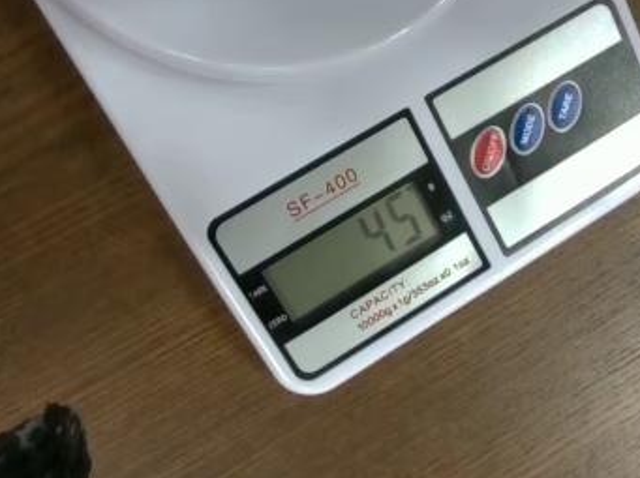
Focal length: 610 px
Find the gripper-frame vertical offset from the pointing axis to the scale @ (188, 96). Reply in plain English.
In the wrist camera image, the vertical offset of the scale from the gripper's pointing line is 1.3 inches up.

whats the distance to the grey display from the gripper fingers
Reply in plain English.
From the fingertips, the distance to the grey display comes to 3.5 inches.

How much does the wrist need to advance for the fingertips to be even with the scale? Reply in plain English.
The along-axis distance from the fingertips to the scale works out to 3.7 inches.

Am I to the right of the scale, meaning I should slide left? Return a boolean.
true

